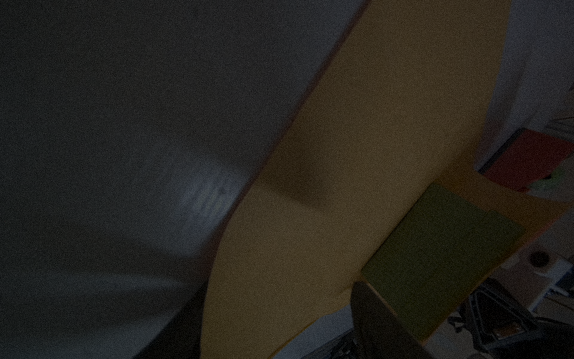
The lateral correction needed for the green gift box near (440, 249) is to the right.
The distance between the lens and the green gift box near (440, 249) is 20 cm.
